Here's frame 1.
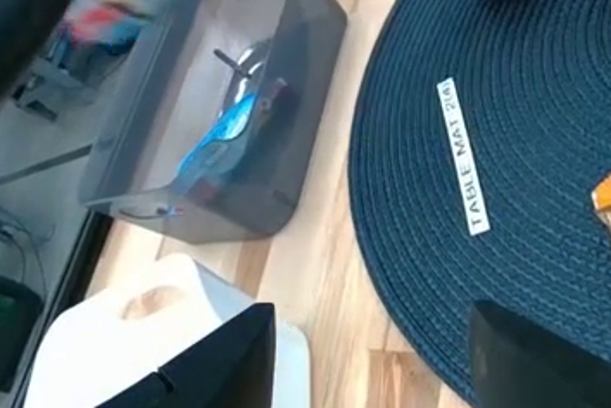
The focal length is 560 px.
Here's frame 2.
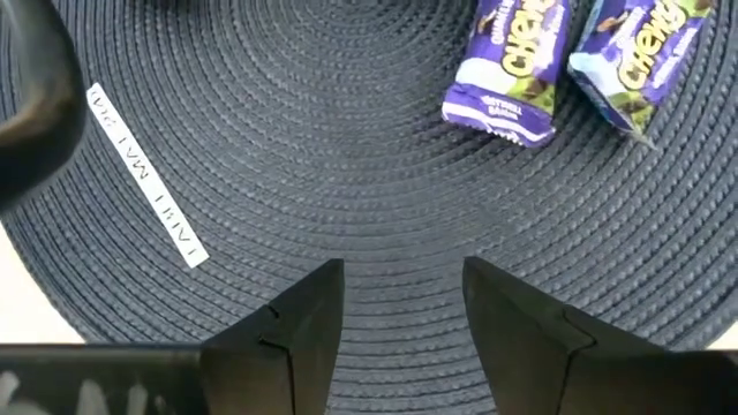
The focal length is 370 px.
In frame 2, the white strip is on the left.
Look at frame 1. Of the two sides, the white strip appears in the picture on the right.
